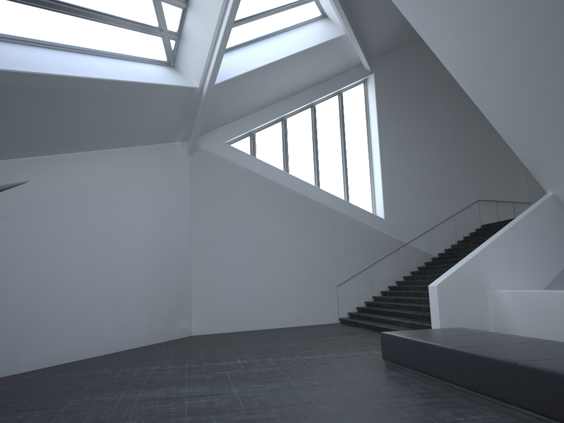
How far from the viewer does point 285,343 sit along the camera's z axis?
11.8 metres

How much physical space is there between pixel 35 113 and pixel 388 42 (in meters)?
14.2

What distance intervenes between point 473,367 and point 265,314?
10.7 meters

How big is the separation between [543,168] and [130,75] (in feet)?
36.0

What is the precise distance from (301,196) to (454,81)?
31.9ft

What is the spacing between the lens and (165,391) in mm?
6900

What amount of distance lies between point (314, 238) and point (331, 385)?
10.3 metres

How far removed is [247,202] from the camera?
16.1m

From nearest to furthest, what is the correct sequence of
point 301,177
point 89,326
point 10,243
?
point 10,243 < point 89,326 < point 301,177

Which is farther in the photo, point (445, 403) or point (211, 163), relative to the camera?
point (211, 163)

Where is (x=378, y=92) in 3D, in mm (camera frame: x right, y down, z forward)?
(3847, -4745, 19438)

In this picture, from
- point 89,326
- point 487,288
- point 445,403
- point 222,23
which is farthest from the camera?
point 222,23

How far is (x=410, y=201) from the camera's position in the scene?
63.5 ft

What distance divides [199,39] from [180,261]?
6.26m

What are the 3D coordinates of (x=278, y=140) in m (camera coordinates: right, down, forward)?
(-0.11, -2.57, 17.72)

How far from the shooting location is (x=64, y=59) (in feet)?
32.1

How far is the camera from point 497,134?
22332 mm

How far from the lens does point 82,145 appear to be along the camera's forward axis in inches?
437

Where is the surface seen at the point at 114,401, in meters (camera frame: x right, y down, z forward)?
(-2.19, 2.49, 6.38)

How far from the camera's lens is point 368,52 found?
61.6ft

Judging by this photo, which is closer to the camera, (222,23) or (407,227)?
(222,23)

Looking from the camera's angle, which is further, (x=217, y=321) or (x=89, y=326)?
(x=217, y=321)

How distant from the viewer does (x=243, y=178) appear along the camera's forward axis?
1616 centimetres
